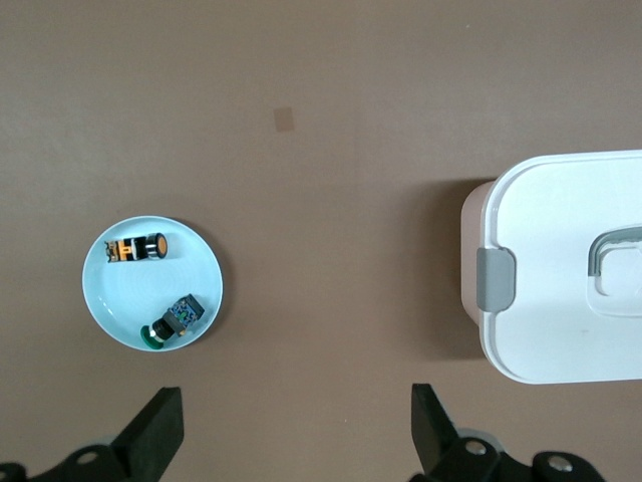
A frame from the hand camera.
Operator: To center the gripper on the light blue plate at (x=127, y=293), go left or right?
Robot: Left
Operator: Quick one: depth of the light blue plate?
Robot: 529mm
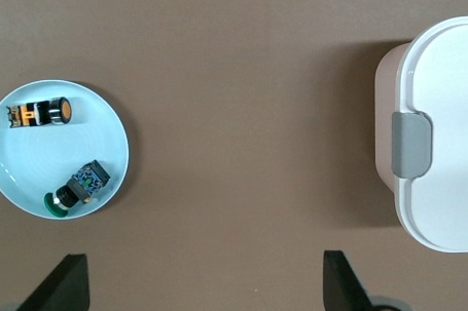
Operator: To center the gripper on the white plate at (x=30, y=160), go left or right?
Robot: Left
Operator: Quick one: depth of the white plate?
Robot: 525mm
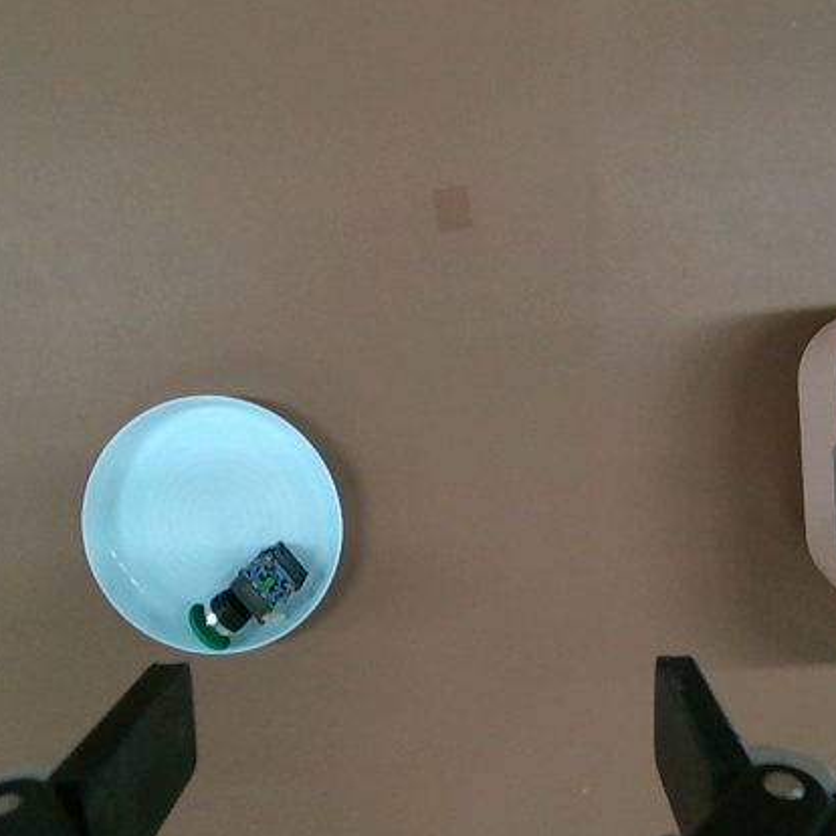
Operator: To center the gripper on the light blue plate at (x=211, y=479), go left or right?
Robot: Left
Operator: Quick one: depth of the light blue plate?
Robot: 559mm
